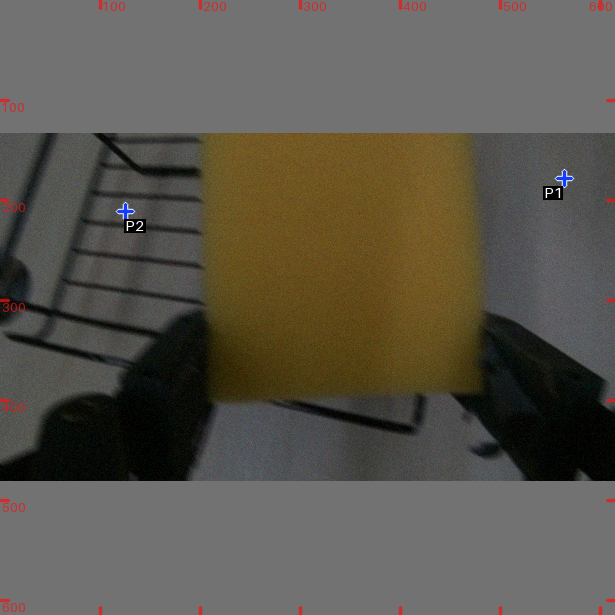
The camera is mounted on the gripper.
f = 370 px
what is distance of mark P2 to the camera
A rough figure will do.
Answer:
roughly 25 centimetres
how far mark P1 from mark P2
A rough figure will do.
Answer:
roughly 26 centimetres
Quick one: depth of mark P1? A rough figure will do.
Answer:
roughly 19 centimetres
